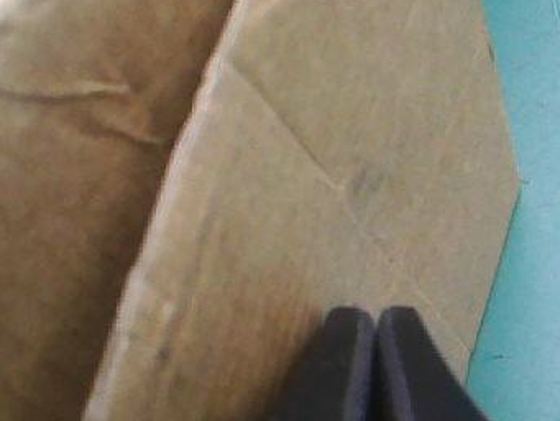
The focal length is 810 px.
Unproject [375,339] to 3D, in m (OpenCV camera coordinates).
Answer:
(0.013, 0.017, 0.108)

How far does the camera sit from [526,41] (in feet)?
0.894

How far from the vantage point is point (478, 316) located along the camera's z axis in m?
0.228

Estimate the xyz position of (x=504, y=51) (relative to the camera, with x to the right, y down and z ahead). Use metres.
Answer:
(0.078, -0.055, 0.274)

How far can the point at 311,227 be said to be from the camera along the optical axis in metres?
0.114

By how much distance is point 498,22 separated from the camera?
27.9cm

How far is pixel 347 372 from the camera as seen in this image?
3.85 inches

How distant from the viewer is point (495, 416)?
0.774ft

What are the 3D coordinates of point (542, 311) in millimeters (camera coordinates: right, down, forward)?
(79, 31, 240)

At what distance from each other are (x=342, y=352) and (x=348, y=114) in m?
0.034

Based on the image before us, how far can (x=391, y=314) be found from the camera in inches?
4.47

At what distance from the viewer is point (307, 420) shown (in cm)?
8.8

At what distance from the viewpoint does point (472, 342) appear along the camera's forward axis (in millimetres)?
229
